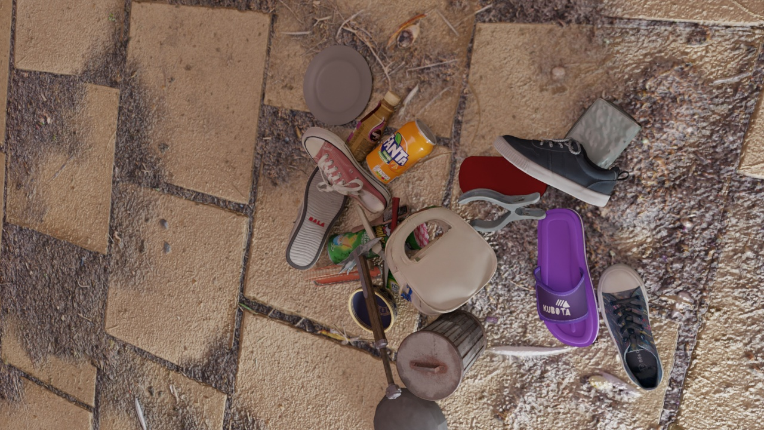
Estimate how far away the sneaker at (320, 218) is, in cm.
126.0
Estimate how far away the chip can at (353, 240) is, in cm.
120.4
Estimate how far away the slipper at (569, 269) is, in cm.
102.8
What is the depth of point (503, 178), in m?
1.067
